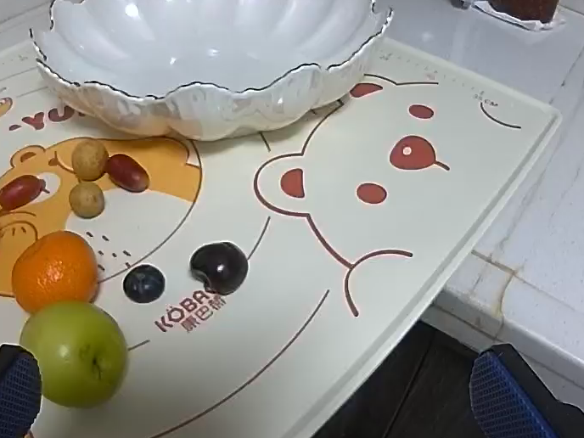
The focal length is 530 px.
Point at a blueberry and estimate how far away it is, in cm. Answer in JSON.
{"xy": [221, 264], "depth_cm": 26.3}
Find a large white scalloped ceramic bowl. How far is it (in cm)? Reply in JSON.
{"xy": [216, 49], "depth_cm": 47.3}
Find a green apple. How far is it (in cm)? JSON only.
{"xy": [75, 340], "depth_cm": 20.3}
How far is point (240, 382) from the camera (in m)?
0.233
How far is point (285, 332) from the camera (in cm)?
25.4
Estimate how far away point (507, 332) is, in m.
0.256
